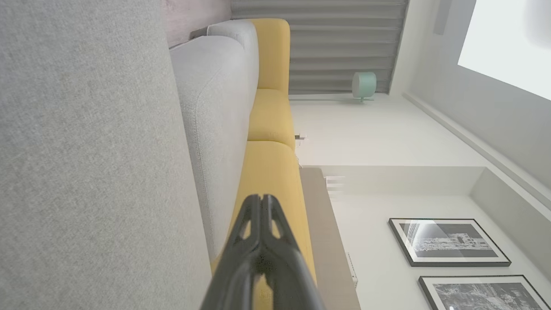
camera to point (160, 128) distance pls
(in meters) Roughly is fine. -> 0.3 m
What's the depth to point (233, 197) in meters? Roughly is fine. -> 1.0 m
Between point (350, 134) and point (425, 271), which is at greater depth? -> point (350, 134)
